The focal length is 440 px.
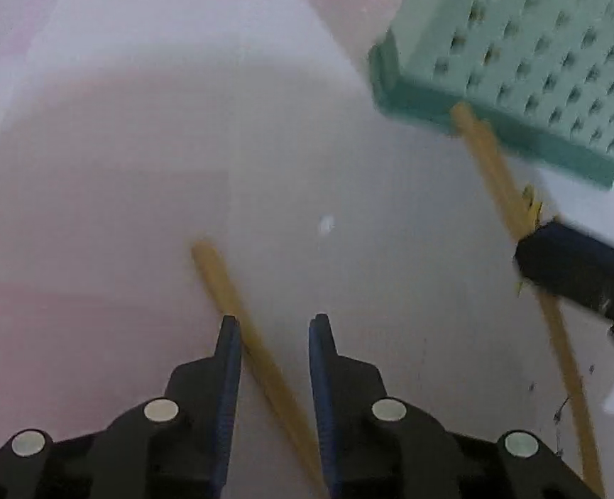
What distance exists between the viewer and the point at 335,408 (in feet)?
0.283

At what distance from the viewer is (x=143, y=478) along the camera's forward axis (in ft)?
0.205

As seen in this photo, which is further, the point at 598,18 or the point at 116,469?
the point at 598,18

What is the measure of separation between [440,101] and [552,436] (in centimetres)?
17.1

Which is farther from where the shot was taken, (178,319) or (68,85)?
(68,85)

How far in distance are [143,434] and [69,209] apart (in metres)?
0.110

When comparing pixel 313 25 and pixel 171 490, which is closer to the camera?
pixel 171 490

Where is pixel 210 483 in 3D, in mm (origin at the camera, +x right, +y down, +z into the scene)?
(-16, 42, 69)

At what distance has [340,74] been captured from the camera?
0.222m

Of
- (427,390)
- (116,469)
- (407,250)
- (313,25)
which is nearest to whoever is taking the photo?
(116,469)

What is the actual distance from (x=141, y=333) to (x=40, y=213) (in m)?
0.062

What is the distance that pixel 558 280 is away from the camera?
0.133 meters

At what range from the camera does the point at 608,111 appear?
0.607 feet

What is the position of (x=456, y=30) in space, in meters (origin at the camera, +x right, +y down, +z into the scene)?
(0.064, -0.090, 0.159)

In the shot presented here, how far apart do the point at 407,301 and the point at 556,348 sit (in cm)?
9.1

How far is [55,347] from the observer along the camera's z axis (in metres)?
0.128

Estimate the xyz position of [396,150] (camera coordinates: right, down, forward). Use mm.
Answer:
(45, -49, 211)

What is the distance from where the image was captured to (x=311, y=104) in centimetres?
20.6

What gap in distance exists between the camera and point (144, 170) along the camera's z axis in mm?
166

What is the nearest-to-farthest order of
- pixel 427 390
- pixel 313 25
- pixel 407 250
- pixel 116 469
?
pixel 116 469, pixel 427 390, pixel 407 250, pixel 313 25

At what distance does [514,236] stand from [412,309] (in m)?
0.080

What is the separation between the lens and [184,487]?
0.068m

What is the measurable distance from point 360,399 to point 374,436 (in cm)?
1.2
